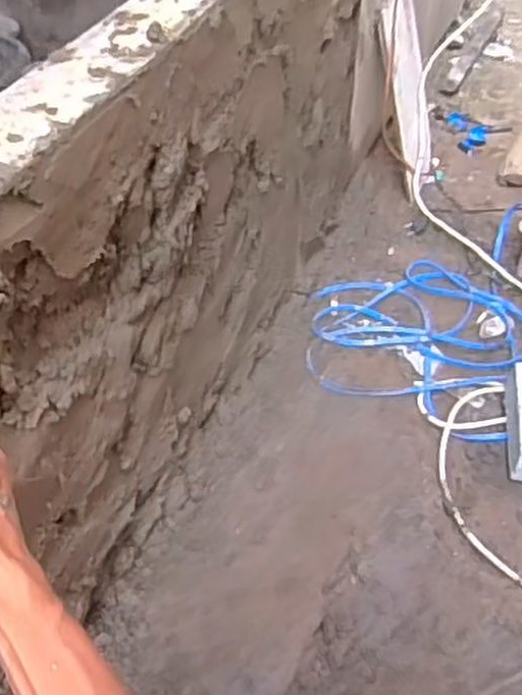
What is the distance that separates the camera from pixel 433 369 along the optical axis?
138.4 cm

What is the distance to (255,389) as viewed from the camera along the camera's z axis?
128.3 centimetres

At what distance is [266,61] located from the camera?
105.1cm

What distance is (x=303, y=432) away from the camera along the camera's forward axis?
1.232m

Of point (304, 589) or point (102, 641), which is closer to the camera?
point (102, 641)

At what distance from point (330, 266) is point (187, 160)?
715mm

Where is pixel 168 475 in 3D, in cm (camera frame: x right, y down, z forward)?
(-13.6, 19.0, 106.0)

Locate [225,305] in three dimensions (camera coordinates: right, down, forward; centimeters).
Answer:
(-5.6, -5.9, 113.8)

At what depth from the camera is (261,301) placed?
1312 mm

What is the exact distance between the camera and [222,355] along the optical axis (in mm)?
1173

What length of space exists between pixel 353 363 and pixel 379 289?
0.231 meters

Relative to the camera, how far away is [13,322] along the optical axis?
0.653m

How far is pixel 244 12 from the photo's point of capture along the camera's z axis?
0.926 m

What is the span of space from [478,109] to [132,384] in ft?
5.499

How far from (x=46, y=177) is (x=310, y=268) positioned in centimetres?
96.2

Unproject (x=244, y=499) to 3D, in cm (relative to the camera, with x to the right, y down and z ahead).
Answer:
(-2.8, 24.0, 112.8)

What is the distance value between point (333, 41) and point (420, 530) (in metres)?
0.826

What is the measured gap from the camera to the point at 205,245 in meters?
1.008

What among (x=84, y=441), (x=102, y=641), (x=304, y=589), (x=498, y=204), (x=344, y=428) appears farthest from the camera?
(x=498, y=204)

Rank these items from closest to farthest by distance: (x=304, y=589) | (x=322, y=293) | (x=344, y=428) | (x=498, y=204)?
(x=304, y=589)
(x=344, y=428)
(x=322, y=293)
(x=498, y=204)

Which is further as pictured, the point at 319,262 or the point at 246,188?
the point at 319,262

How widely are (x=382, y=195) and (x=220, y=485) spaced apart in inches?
38.10
